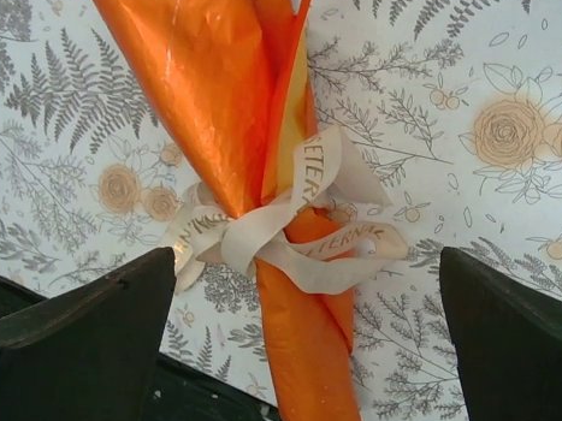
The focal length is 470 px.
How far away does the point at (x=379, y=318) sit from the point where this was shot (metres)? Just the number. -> 0.320
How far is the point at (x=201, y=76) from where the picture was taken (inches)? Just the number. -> 9.2
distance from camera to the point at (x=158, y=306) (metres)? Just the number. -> 0.136
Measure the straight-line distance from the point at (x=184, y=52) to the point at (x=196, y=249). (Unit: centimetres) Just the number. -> 10.4
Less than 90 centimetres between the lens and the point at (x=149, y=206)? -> yes
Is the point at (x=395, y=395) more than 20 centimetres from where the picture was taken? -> yes
